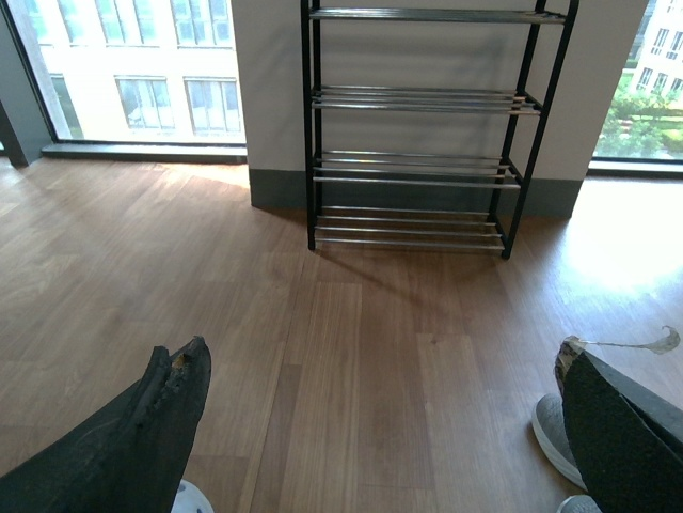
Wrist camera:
Operator: How much is the distance from the point at (552,437) to the point at (653,422)? Give it in centimetres. Number only.
Robot: 64.9
Operator: camera distance: the point at (145,404) less than the point at (223,185)? Reply YES or NO.
Robot: YES
Operator: Which would the camera see as farther away: the point at (653,422) or the point at (555,250)?
Robot: point at (555,250)
Operator: what is distance of the point at (443,447) to the camera
Give it in centimetres. Number only.
Robot: 64.1
Operator: How much distance separates the camera from the point at (552,437)? Give it in centimetres. Number only.
Robot: 62.3
Operator: What's the z-distance of the point at (448,399) from the camera? Give it in centimetres. Number only.
Robot: 70.9
Operator: How far off is the point at (145,404) from the point at (555,250)? Give it in centimetres. Number only.
Robot: 116.8
